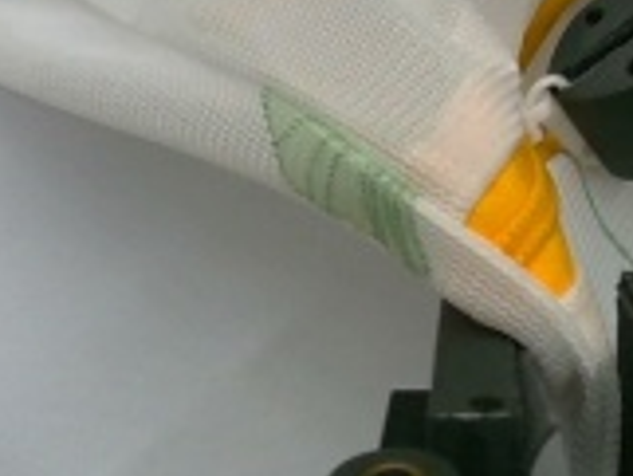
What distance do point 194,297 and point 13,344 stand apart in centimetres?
2.7

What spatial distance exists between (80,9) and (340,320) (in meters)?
0.06

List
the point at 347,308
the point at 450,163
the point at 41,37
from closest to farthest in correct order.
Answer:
the point at 450,163
the point at 41,37
the point at 347,308

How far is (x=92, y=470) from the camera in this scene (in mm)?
130

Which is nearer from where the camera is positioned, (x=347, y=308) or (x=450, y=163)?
(x=450, y=163)

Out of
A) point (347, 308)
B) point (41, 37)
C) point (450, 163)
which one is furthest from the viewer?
point (347, 308)

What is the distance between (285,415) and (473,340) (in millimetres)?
58

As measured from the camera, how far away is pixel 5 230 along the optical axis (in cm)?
15.1

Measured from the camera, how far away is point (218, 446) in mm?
133

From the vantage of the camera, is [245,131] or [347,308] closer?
[245,131]

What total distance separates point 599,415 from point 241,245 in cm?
8.0

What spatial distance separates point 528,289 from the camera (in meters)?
0.09

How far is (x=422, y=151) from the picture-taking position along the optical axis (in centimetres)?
9.0

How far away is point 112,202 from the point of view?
0.508ft

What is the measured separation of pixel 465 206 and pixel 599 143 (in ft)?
0.14

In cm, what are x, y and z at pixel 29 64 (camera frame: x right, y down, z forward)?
(-3.7, -2.3, 12.4)

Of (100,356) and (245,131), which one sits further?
(100,356)

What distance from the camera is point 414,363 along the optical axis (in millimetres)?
141

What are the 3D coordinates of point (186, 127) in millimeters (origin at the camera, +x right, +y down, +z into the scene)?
(-14, -13, 105)

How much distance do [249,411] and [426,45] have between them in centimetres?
6.7

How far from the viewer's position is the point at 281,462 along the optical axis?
0.13 m

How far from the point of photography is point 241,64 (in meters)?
0.10

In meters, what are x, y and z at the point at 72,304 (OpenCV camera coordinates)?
(-0.037, 0.011, 0.144)
